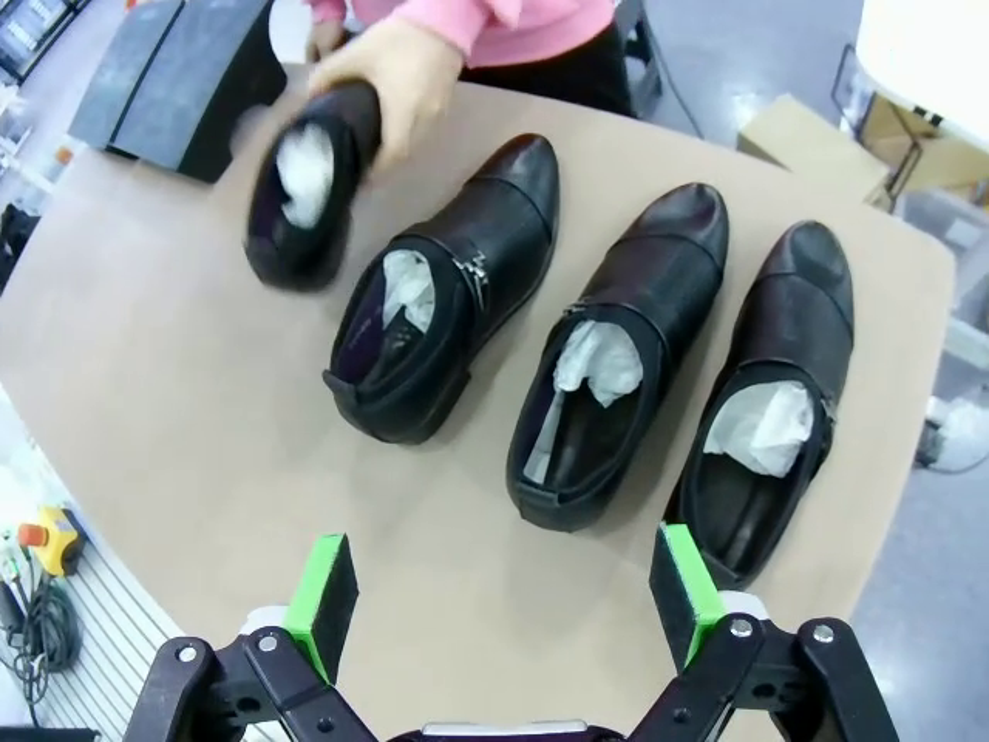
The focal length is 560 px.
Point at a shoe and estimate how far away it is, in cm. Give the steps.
Position in the image: (615, 348)
Endpoints: (558, 321), (670, 380)
Size in the image = sqrt((670 - 558)^2 + (380 - 321)^2) = 127 px
Physical size ≈ 7.4 cm
Distance = focal length * physical size / size in the image = 560 * 7.4 / 127 = 32.6 cm
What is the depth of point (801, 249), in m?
0.345
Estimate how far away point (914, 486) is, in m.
1.029
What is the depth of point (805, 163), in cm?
108.4
